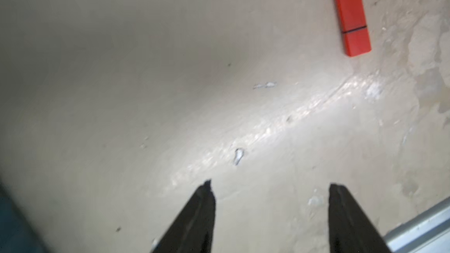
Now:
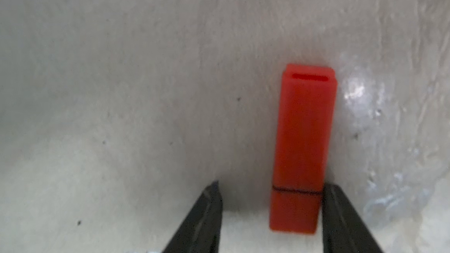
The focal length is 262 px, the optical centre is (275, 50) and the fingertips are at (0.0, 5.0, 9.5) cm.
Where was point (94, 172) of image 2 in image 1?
[241, 30]
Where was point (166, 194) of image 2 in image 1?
[281, 43]
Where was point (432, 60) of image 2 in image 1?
out of view
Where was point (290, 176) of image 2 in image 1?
[349, 21]
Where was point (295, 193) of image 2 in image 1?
[356, 30]
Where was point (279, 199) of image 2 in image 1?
[346, 37]
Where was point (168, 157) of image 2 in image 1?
[284, 19]
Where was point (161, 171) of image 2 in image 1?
[279, 28]
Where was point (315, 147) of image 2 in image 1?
[359, 6]
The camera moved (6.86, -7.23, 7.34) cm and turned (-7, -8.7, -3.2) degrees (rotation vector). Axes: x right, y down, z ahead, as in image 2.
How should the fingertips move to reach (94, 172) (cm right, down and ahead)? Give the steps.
In image 1: (241, 30)
Lens distortion: small
Without the rotation = (241, 30) rotated by (7, 8.7, 3.2) degrees = (283, -3)
Shift in x = 283 - 94 = 189 px
Pixels from centre = 283 - 275 = 8 px
Depth = (focal length × move right - pixels from centre × move ahead) / shift = (262 × 6.86 - 8 × 7.34) / 189 = (1797.32 - 58.72) / 189 = 1738.6 / 189 = 9.2 cm
Right of the camera ≈ -6.4 cm
Down from the camera ≈ 4.0 cm
From the fingertips = (right, down, depth) - fingertips = (-6.4, 4.0, 9.2) - (0.0, 5.0, 9.5) = (-6.4, -1.0, -0.3) cm
Between the fingers? no
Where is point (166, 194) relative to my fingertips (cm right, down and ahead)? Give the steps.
In image 1: (281, 43)
Lens distortion: small
Without the rotation = (281, 43) rotated by (7, 8.7, 3.2) degrees = (323, 12)
Shift in y = 12 - 194 = -182 px
Pixels from centre = 12 - 50 = -38 px
Depth = (focal length × move down - pixels from centre × move ahead) / shift = (262 × (-7.23) - (-38) × 7.34) / (-182) = (-1894.26 - (-278.92)) / (-182) = -1615.34 / (-182) = 8.9 cm
Right of the camera ≈ -3.7 cm
Down from the camera ≈ 4.5 cm
From the fingertips = (right, down, depth) - fingertips = (-3.7, 4.5, 8.9) - (0.0, 5.0, 9.5) = (-3.7, -0.5, -0.6) cm
Between the fingers? maybe
